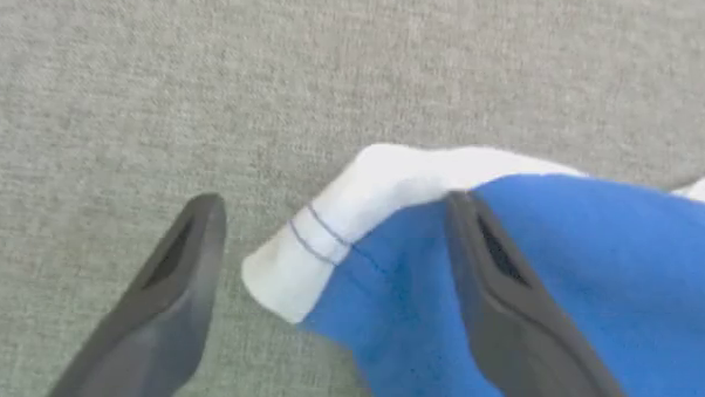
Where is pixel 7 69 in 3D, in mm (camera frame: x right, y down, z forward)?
(-83, -31, 130)

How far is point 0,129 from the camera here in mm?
127

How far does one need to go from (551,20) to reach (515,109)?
3.2cm

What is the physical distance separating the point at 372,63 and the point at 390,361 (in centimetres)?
7.5

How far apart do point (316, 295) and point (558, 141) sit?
0.08 meters

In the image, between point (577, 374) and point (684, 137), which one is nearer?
point (577, 374)

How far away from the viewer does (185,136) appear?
13.6 centimetres

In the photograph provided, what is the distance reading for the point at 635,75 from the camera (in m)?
0.17

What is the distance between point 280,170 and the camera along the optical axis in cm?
13.9

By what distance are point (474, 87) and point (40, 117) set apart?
110 mm

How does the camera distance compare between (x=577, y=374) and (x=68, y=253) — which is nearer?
(x=577, y=374)

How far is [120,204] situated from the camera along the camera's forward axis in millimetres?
129

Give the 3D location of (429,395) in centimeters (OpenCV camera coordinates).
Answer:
(1.7, 4.3, 12.9)

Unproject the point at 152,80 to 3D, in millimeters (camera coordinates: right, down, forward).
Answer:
(-50, -30, 137)

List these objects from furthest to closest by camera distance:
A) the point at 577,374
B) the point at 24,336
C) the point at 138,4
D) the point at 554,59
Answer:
the point at 554,59, the point at 138,4, the point at 24,336, the point at 577,374

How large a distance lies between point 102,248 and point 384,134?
73mm

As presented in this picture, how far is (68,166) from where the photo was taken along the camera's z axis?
12.8cm

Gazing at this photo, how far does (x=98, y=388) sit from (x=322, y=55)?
10.3 centimetres

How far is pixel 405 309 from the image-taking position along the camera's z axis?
12.7 centimetres

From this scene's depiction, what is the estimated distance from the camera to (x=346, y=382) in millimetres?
133

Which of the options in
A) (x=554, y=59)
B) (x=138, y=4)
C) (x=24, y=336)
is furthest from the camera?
(x=554, y=59)

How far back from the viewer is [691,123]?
0.554 ft

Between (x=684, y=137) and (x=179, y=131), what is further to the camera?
(x=684, y=137)
